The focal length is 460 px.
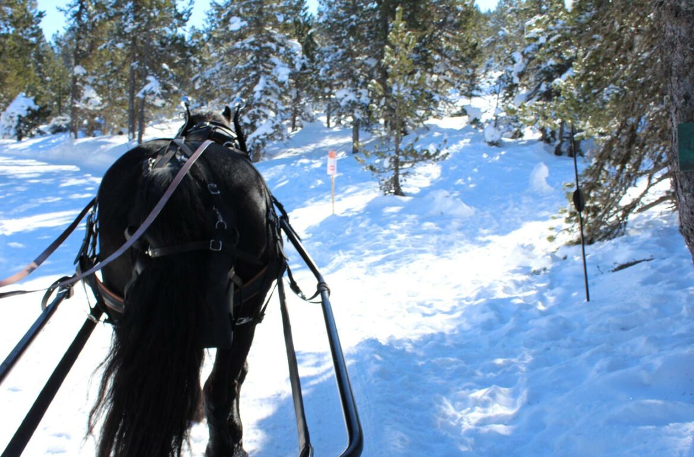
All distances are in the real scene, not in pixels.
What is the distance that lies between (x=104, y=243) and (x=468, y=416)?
2859 mm

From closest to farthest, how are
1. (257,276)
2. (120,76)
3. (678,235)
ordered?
(257,276) < (678,235) < (120,76)

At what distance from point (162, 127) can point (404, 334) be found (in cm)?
3513

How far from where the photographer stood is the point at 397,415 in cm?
357

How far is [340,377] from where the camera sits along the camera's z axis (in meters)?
2.13

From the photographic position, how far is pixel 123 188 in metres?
2.40

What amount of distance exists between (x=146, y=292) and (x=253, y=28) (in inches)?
908

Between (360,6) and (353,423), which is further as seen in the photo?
(360,6)

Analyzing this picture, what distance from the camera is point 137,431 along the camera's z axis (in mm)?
1933

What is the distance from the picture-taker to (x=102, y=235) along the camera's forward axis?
7.95ft

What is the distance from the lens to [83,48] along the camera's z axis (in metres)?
31.0

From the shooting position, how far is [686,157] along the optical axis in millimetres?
2875

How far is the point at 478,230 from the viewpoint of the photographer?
10.5 m

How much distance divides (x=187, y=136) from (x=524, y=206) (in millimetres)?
11427

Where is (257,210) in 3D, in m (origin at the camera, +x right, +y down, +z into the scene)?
(-0.50, -0.10, 2.57)

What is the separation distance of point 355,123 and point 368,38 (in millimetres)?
4158

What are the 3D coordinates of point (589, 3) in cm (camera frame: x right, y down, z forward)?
(322, -298, 613)

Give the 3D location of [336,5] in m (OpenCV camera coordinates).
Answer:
(-0.55, -11.23, 23.30)

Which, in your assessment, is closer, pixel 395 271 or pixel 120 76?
pixel 395 271

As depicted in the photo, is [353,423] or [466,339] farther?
[466,339]

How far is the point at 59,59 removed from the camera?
2167 inches

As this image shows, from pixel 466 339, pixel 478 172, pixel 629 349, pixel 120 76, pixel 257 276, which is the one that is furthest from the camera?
pixel 120 76

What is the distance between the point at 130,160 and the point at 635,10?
5047mm
